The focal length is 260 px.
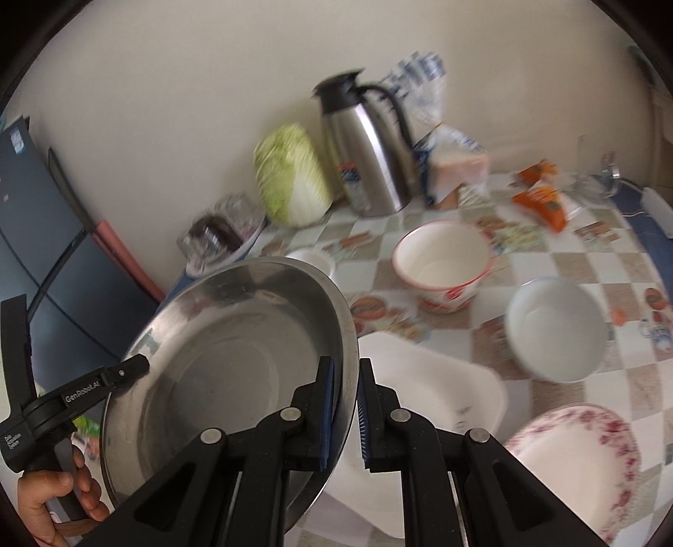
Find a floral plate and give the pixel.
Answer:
(581, 459)

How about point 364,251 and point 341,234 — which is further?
point 341,234

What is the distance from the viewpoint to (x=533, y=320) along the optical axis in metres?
0.21

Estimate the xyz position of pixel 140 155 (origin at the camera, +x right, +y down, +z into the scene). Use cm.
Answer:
(-71.5, -50.1, 60.8)

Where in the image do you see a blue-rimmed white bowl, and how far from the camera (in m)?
(555, 328), 0.195 m

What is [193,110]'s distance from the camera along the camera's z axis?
18.64 inches

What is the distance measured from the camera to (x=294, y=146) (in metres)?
0.40

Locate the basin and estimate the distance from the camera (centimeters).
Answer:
(219, 358), 18.0 centimeters

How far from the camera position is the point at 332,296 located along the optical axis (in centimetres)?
13.8

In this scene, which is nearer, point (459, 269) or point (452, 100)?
point (459, 269)

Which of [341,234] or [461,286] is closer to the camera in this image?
[461,286]

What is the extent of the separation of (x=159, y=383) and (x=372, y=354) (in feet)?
0.71

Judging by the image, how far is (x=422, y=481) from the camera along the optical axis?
4.9cm

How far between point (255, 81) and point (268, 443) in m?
0.65

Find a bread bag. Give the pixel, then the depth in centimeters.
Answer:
(454, 164), 32.8 centimeters

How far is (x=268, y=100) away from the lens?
0.45 meters

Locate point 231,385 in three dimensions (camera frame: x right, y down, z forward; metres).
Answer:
(-0.077, 0.063, 0.163)

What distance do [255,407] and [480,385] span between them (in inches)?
7.20

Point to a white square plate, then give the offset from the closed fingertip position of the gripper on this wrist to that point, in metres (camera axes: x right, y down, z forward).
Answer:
[429,391], offset (0.084, 0.055, 0.097)

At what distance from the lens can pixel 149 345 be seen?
7.63 inches

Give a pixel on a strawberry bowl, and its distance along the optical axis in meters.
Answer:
[442,265], 0.323 meters

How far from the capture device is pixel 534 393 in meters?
0.18

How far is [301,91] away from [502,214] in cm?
46.7
